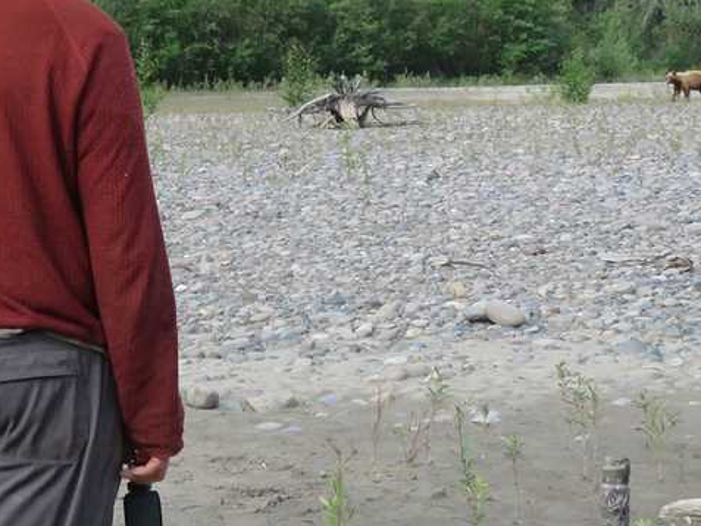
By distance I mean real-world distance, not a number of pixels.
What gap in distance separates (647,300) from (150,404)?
8.41 m

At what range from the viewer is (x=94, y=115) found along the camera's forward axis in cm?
301

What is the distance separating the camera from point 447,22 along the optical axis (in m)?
64.7

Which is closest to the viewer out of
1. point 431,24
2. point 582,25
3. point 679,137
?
point 679,137

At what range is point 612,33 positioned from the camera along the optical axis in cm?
7700

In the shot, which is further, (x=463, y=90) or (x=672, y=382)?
(x=463, y=90)

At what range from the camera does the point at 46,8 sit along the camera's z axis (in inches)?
119

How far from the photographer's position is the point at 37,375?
119 inches

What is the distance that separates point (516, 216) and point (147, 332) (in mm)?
12187

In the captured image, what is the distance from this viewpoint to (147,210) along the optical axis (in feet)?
10.1

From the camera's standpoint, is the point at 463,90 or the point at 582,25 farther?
the point at 582,25

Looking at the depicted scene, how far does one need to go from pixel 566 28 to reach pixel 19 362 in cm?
7004

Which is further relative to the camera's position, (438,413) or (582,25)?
(582,25)

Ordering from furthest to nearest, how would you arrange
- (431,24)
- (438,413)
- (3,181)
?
(431,24)
(438,413)
(3,181)

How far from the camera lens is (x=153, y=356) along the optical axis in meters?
3.11

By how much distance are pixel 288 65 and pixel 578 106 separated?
6.78 metres

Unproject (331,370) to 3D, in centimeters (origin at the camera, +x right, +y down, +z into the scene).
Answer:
(-11, 62, 947)

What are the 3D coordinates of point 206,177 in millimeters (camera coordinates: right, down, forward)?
(-1728, -1033, 19534)

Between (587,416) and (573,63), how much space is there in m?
29.9

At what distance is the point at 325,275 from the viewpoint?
40.4 ft

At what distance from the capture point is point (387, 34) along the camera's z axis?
62.8 meters

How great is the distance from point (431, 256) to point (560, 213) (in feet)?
8.78

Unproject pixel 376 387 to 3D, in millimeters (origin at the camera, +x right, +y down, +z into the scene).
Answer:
(141, 683, 9024)
